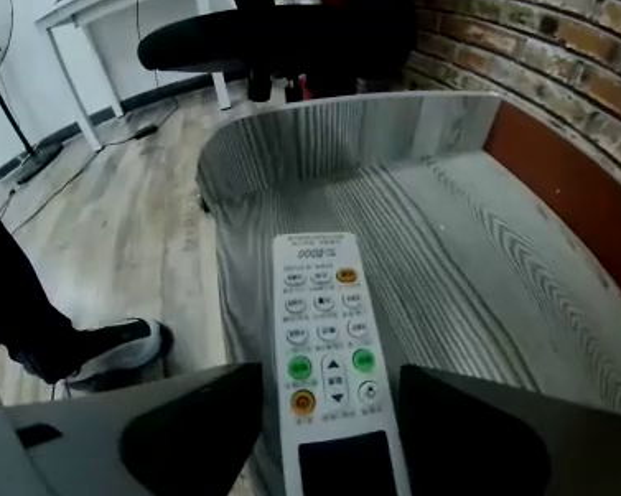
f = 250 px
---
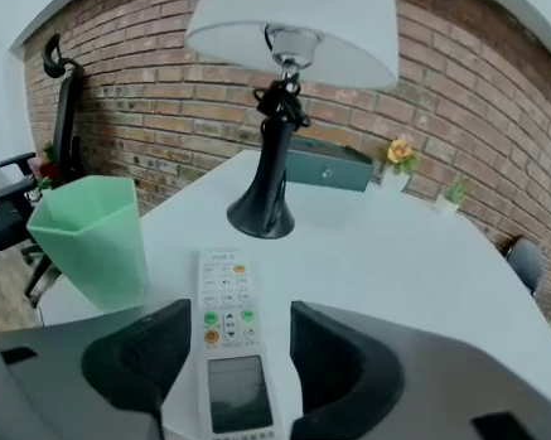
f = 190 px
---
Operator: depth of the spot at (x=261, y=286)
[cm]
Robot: Maybe 18.3cm.
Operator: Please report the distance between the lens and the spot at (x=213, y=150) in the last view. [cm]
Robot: Depth: 61.5cm.
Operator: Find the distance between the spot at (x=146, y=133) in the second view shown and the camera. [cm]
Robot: Roughly 61.4cm.
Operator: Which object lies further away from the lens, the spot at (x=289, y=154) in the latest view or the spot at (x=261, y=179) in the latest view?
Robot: The spot at (x=289, y=154) in the latest view sits farther back.
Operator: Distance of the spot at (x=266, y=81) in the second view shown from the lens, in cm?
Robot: About 47.8cm from the camera.
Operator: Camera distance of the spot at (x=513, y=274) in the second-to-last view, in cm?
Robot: Close to 13.8cm.
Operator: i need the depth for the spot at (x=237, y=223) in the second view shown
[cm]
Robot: 24.8cm.
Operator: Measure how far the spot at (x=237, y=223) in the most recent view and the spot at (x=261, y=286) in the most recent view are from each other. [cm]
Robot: I'd say 9.6cm.
